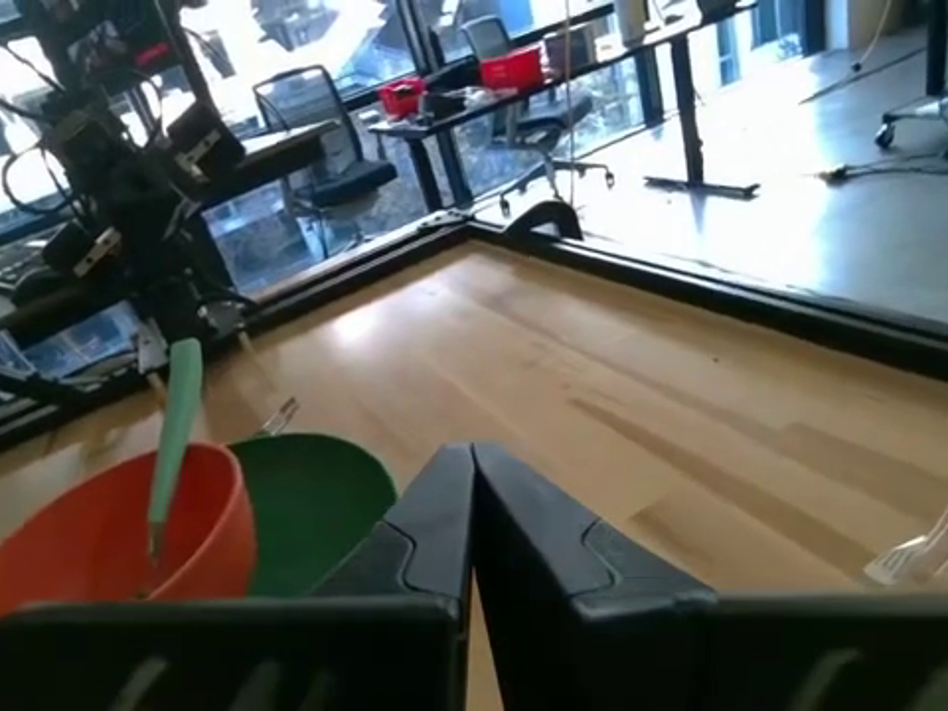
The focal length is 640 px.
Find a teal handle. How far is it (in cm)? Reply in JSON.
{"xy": [186, 352], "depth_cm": 38.8}
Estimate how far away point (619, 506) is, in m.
0.34
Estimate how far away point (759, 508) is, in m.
0.31
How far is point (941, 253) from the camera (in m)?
2.10
